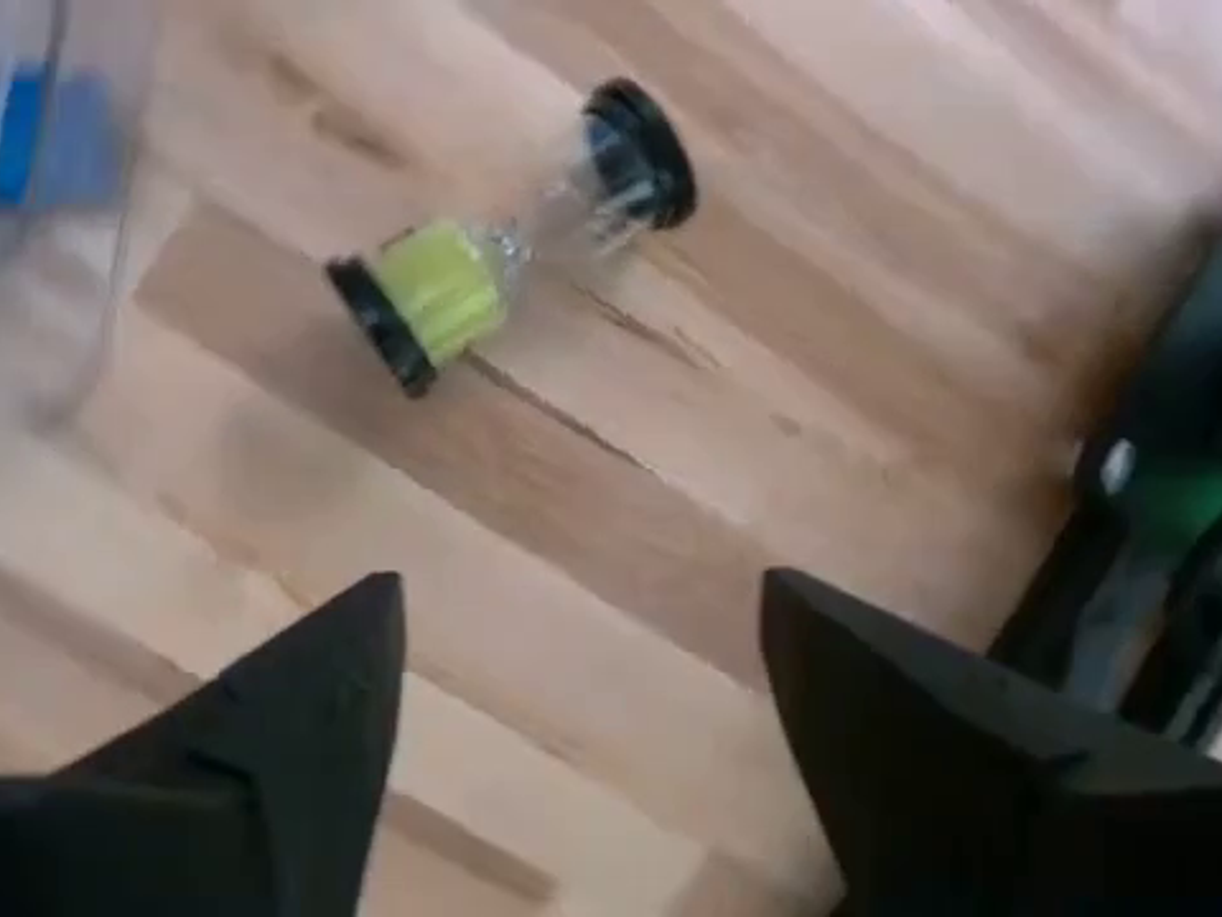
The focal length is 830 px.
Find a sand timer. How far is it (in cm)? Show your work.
Position in the image: (434, 289)
Edges: (368, 334), (674, 132)
Apparent span = sqrt((674 - 368)**2 + (334 - 132)**2) = 367 px
Physical span ~ 10.0 cm
Distance from the camera = focal length * physical span / apparent span = 830 * 10.0 / 367 = 22.6 cm
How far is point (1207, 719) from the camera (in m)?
0.267
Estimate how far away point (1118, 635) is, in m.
0.265
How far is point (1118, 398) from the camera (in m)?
0.266
